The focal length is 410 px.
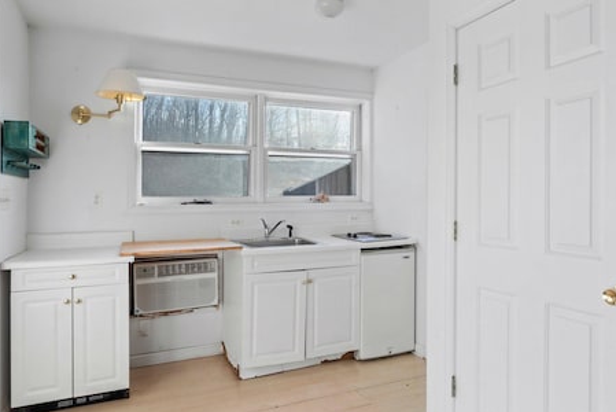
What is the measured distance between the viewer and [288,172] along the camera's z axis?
12.1ft

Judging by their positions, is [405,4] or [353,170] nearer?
[405,4]

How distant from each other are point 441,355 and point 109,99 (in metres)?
2.78

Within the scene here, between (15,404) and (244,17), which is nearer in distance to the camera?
(15,404)

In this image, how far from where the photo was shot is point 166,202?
126 inches

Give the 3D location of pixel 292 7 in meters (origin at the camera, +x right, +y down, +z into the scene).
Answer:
(-0.10, -1.25, 2.53)

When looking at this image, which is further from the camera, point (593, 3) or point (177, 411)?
point (177, 411)

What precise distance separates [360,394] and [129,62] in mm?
2839

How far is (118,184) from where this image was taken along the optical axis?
2976mm

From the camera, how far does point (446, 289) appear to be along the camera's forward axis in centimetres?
205

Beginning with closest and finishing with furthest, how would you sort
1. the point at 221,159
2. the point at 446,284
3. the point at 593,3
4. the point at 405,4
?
the point at 593,3, the point at 446,284, the point at 405,4, the point at 221,159

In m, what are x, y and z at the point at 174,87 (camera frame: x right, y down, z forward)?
(-1.07, -0.96, 3.20)

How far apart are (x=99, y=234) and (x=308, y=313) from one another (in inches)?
64.0

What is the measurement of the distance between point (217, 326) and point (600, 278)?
2.62 metres

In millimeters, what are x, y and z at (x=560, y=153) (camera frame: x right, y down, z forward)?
(931, -198, 1547)

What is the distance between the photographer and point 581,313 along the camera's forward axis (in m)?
1.50

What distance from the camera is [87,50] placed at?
286cm

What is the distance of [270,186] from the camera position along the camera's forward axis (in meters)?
3.60

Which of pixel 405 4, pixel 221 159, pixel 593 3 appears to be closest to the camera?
pixel 593 3

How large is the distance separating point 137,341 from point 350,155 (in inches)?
95.5

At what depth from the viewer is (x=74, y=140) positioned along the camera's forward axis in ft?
9.34

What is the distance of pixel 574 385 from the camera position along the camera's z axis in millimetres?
1523

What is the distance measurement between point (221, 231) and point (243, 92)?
3.90 ft
